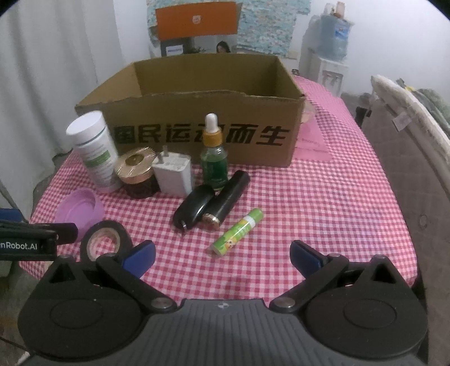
If the white bottle at (88, 132) were moved slightly rightward in the frame, would it get farther from the dropper bottle at (214, 163) in the image?
A. yes
B. no
B. no
Measuring each object's horizontal distance from the right edge of the image, which is closer, the white bottle at (88, 132) or the dropper bottle at (214, 163)?
A. the dropper bottle
B. the white bottle
A. the dropper bottle
If the camera pans right, does the cardboard box at (155, 103) leave the frame later or earlier than whatever is at the centre right now?
A. earlier
B. later
A. earlier
